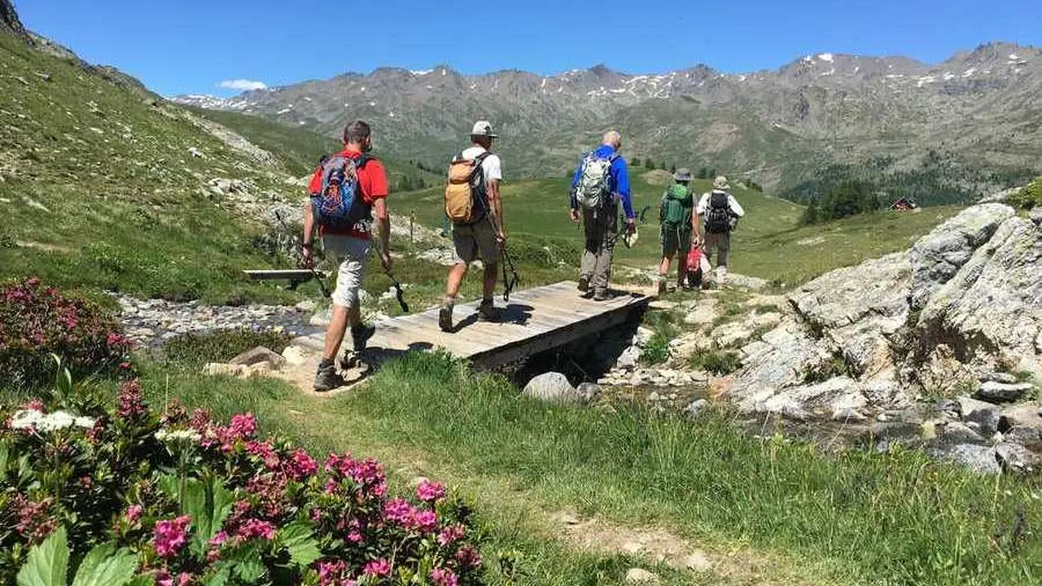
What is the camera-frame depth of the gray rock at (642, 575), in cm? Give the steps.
Opposite edges: (624, 577), (659, 577)
True size across the view ≈ 21.4 cm
Size in pixels = 659 - 624 = 35 px
Focal length ≈ 710 px
Distance from the camera = focal length · true size / size in pixels = 710 · 21.4 / 35 = 434.1 cm
